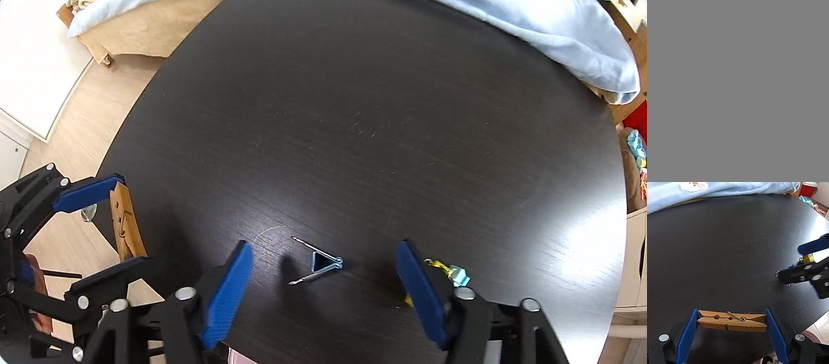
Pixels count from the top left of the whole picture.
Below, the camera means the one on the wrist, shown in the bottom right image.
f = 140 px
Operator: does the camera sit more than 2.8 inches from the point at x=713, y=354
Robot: yep
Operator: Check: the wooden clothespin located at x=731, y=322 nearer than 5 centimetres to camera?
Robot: nope
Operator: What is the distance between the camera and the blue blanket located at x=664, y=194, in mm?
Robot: around 297 millimetres
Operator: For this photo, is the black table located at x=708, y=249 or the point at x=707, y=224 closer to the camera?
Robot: the black table located at x=708, y=249
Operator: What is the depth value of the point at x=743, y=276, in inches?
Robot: around 7.9 inches
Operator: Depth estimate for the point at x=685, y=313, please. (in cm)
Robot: around 15.8 centimetres
